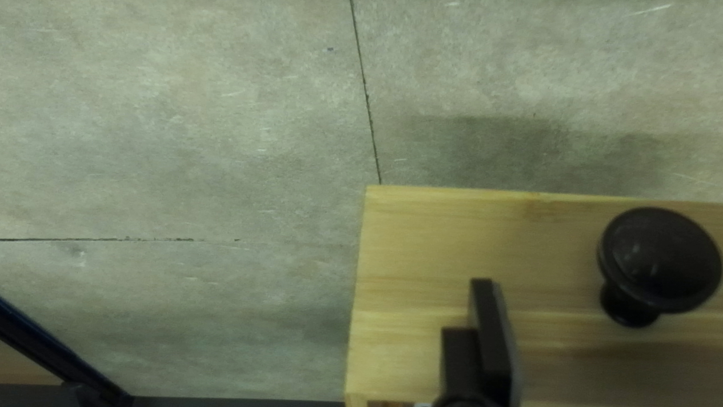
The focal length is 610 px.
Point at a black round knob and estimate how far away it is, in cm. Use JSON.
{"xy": [660, 263], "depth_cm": 16.2}
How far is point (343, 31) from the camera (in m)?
0.24
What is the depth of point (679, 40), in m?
0.24
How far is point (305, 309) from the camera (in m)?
0.46
